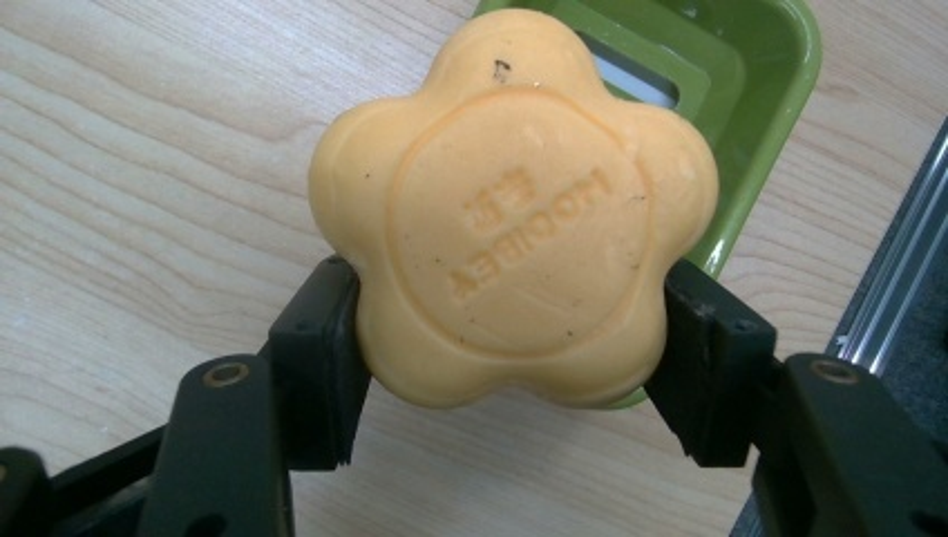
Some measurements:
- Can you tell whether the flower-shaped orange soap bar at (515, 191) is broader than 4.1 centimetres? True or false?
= True
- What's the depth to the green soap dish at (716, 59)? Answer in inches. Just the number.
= 6.2
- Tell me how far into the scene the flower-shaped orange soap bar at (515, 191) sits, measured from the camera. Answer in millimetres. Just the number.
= 68
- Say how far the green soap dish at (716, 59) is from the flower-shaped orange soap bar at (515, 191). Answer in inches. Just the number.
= 5.0
